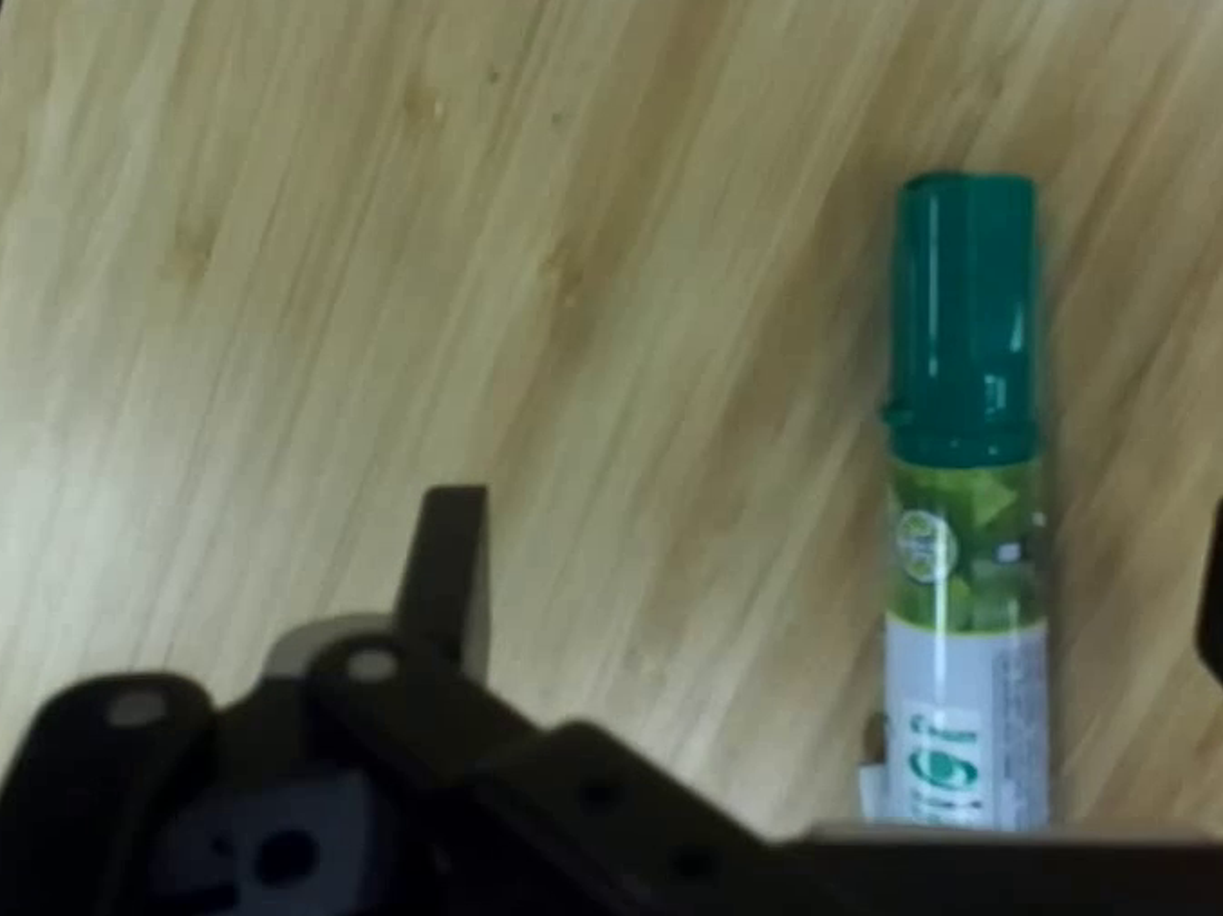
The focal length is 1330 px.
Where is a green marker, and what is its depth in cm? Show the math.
Location: (965, 654)
Opposite edges: (891, 501), (1041, 502)
Size in the image = sqrt((1041 - 891)**2 + (502 - 501)**2) = 150 px
Real size ~ 1.8 cm
Distance from the camera = focal length * real size / size in the image = 1330 * 1.8 / 150 = 16.0 cm
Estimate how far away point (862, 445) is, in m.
0.181
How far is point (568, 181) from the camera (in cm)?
18.1
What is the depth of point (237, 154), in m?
0.191
